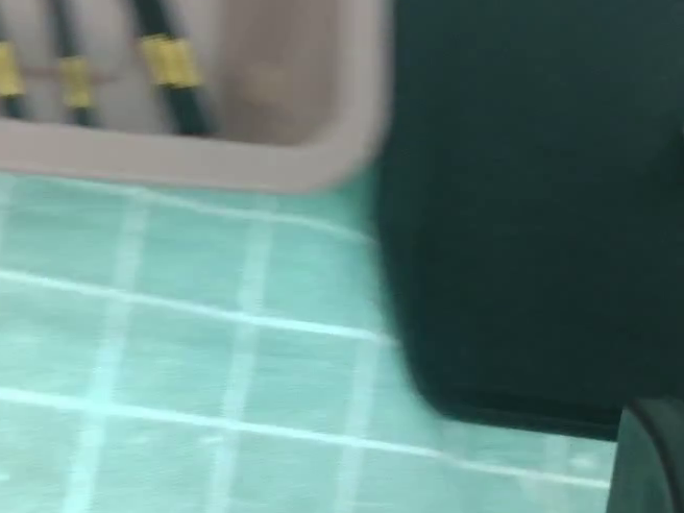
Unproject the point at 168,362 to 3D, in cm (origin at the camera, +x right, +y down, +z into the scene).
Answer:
(-6.4, 3.9, 34.4)

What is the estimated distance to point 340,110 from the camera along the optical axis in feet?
0.94

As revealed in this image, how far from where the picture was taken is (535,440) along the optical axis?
1.315 feet

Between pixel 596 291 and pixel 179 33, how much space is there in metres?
0.22

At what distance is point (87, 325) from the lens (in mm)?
335

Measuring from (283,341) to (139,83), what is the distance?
0.12 meters

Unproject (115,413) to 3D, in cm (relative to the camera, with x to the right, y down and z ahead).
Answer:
(-8.0, 5.5, 33.1)

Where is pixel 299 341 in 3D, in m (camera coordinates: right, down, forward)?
(-0.017, 0.033, 0.367)

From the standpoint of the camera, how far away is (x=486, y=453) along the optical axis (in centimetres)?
38.9

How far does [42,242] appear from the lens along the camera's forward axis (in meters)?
0.34

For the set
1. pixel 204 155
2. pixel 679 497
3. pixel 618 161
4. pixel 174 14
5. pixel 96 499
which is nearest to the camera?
pixel 679 497

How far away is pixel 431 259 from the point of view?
1.313 ft

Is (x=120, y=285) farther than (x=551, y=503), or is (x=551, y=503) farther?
(x=551, y=503)

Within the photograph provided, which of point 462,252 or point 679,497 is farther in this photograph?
point 462,252

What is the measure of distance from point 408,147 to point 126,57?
12.5 cm

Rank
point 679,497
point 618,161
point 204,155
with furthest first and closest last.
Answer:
point 618,161 → point 204,155 → point 679,497

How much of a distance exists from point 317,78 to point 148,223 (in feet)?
0.32

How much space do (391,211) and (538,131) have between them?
0.314 ft

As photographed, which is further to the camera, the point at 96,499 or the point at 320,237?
the point at 320,237

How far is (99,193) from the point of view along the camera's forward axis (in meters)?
0.35

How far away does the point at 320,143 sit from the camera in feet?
0.94

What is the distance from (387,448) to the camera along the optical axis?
1.215 feet

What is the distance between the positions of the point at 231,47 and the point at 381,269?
0.11m
